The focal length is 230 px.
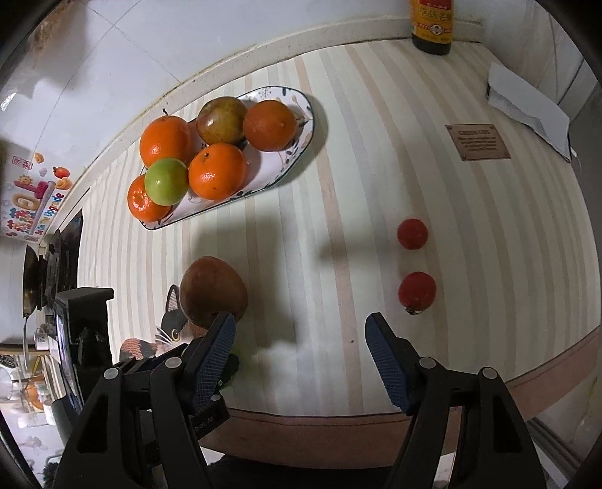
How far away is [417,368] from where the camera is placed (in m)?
0.066

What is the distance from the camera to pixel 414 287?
0.159 m

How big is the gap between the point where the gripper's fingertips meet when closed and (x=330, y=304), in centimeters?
7.4

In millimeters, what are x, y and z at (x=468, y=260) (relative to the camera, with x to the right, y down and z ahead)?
(149, 4, 165)

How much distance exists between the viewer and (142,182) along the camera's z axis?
0.222 m

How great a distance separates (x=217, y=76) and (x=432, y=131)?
32.9 centimetres

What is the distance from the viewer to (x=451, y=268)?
0.555 ft

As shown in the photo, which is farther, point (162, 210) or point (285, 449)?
point (162, 210)

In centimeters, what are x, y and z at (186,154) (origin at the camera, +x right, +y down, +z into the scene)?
(-13.9, -12.6, 24.6)

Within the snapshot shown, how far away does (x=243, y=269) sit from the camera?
9.02 inches

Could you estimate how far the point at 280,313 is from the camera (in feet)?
0.690

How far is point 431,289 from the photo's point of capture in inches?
6.10

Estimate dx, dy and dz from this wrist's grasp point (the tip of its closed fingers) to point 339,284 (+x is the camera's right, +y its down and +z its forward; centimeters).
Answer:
(3.4, -1.2, 6.9)

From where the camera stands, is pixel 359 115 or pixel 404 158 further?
pixel 359 115

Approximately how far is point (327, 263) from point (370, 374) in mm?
107

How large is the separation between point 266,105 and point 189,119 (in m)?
0.214

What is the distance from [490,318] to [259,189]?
245 millimetres

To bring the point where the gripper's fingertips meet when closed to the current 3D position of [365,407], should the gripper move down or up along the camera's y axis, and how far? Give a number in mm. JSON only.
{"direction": "down", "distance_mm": 101}

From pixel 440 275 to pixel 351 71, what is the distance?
0.271 meters

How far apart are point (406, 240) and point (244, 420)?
244mm

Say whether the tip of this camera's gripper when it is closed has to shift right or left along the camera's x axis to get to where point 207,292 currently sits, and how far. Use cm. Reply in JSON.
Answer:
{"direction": "left", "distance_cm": 7.3}

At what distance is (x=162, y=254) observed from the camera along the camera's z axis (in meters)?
0.272

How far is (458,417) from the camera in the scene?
139 millimetres

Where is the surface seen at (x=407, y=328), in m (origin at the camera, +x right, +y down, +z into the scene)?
(0.091, 0.061, 0.174)

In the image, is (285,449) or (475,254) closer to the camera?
(475,254)
